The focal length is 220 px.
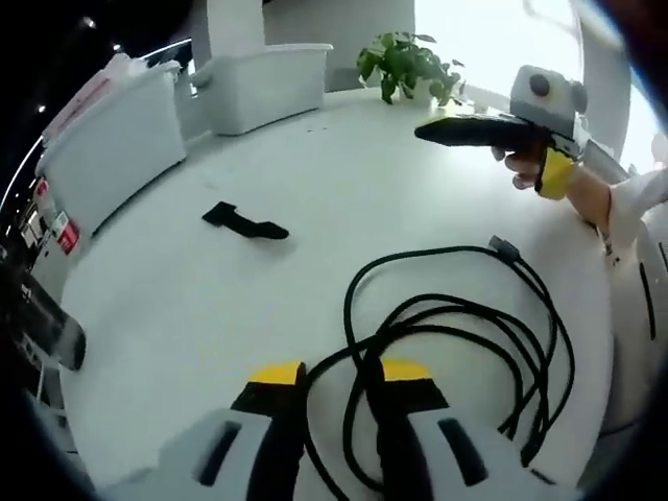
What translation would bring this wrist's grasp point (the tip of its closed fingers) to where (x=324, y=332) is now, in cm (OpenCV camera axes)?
(-0.9, 0.1, 1.4)

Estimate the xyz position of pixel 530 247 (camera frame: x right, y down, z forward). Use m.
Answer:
(0.205, -0.007, 0.172)

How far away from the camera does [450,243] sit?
0.183m

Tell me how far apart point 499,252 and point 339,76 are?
3.126 metres

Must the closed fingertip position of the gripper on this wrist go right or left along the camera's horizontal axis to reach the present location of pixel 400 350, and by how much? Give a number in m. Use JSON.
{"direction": "right", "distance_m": 0.040}

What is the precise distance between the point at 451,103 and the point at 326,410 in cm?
123.6

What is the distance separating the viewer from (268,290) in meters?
0.163

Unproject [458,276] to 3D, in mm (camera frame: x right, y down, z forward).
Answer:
(95, 17, 160)

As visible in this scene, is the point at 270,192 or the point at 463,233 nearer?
the point at 463,233

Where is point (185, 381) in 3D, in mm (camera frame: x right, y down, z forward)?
(-114, 93, 110)

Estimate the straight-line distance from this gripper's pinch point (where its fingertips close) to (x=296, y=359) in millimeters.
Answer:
30

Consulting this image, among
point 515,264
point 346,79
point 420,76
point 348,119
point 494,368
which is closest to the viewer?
point 494,368

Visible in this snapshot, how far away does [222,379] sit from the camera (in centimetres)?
11.5

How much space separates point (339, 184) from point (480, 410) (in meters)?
0.264

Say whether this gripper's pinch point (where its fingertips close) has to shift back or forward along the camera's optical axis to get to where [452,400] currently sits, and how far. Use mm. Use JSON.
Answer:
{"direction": "back", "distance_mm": 25}

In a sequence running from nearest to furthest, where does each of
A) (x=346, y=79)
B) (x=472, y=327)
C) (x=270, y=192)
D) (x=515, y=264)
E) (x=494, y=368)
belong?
(x=494, y=368)
(x=472, y=327)
(x=515, y=264)
(x=270, y=192)
(x=346, y=79)

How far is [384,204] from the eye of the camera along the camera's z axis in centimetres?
22.6

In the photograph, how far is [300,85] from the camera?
1.664 feet

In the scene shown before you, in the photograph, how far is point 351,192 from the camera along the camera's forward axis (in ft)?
0.800

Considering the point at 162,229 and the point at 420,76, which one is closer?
the point at 162,229

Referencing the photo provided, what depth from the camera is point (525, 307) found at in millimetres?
131

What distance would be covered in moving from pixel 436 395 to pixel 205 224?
27.3 centimetres

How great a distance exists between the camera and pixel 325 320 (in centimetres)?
14.4

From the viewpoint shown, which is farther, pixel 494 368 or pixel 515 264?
pixel 515 264

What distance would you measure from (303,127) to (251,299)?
449 millimetres

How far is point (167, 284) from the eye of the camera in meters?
0.171
